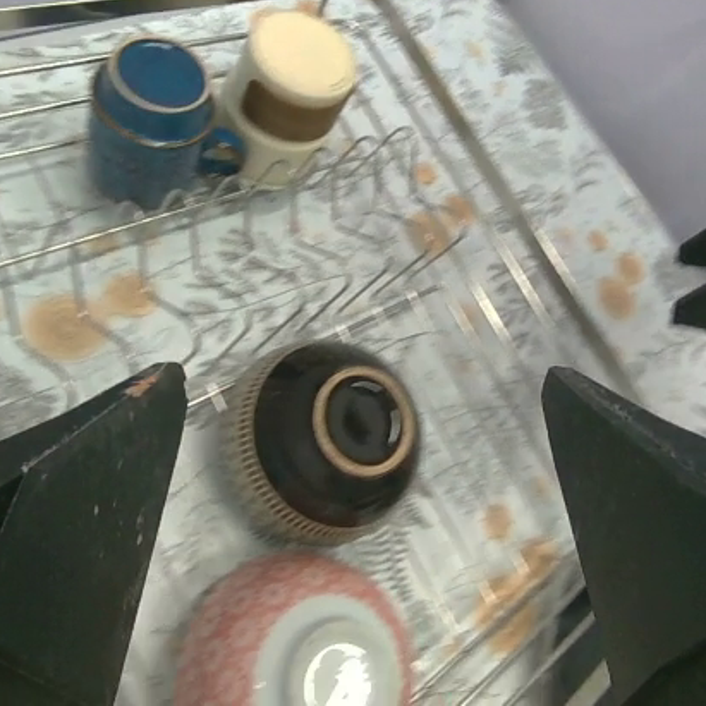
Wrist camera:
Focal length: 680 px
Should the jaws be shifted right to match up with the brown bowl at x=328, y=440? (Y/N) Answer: N.
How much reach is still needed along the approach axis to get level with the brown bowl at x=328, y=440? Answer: 7.0 centimetres more.
